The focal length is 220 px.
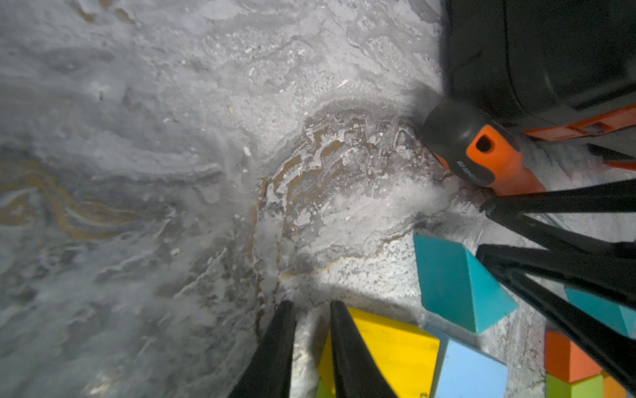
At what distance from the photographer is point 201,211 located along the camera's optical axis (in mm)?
86

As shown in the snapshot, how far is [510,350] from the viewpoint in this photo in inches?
6.42

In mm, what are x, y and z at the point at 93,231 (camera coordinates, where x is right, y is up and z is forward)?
(-72, -13, 73)

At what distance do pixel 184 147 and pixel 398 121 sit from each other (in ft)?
0.36

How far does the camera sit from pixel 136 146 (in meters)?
0.08

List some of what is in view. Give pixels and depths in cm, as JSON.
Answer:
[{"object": "yellow block", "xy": [396, 347], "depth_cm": 10.3}]

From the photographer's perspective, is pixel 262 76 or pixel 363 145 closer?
pixel 262 76

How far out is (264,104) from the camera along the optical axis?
98 millimetres

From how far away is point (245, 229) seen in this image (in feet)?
0.30

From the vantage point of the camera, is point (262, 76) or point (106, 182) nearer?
point (106, 182)

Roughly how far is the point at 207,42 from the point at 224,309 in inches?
3.95

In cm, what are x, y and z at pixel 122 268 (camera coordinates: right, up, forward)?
(-6.5, -2.6, 7.6)

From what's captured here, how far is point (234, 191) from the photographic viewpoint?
0.300 ft

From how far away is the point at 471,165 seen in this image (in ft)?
0.39

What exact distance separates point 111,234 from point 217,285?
0.128 ft

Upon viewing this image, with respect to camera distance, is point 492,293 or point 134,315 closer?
point 134,315

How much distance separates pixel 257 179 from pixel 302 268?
0.140 feet

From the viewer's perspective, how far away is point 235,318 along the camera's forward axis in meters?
0.09
